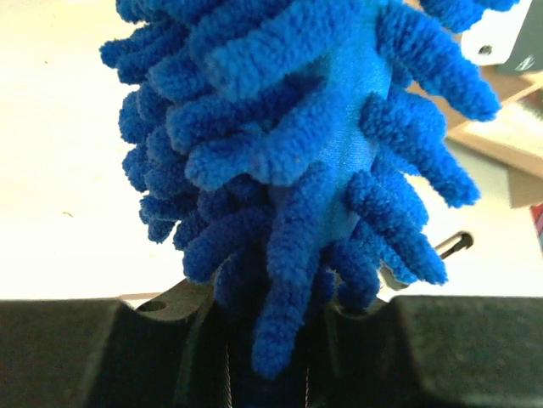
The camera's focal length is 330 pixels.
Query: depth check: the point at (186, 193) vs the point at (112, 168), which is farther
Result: point at (112, 168)
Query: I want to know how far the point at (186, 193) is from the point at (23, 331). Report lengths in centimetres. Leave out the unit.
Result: 5.8
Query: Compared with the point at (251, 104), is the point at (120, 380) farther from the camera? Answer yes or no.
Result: no
